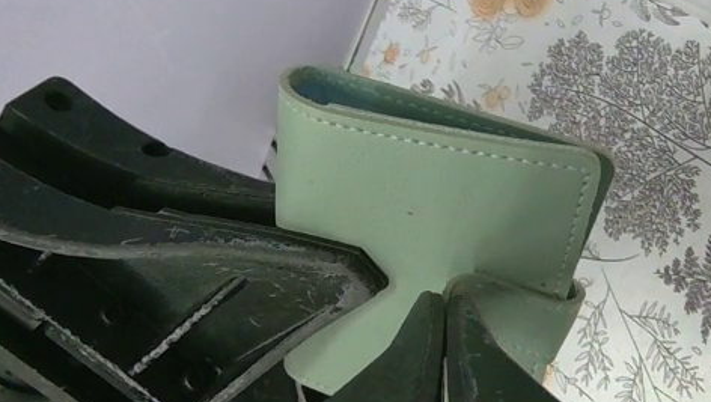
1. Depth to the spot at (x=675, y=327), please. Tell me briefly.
I'd say 28.1cm.
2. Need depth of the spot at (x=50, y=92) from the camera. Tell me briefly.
Approximately 21.3cm.
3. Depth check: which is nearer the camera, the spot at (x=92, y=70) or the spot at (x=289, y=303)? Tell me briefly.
Pretty sure it's the spot at (x=289, y=303).
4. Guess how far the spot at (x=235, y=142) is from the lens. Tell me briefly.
Approximately 68.6cm.
